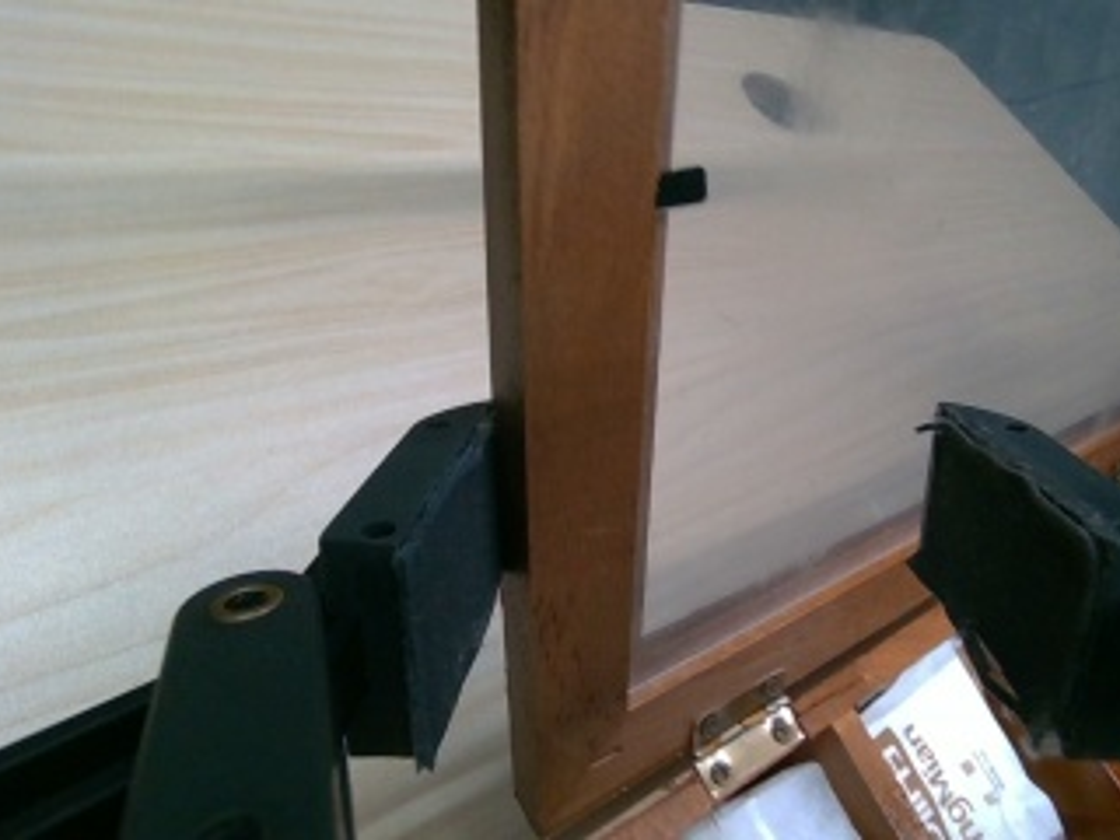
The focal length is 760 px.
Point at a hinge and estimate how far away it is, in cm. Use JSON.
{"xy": [750, 733], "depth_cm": 14.5}
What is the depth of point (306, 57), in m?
0.270
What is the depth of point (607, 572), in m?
0.097
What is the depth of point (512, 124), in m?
0.073
